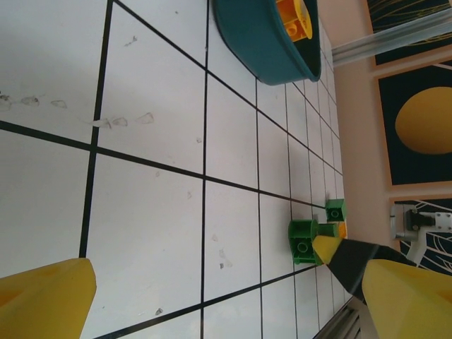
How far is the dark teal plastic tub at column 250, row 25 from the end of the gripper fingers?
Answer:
23.7 cm
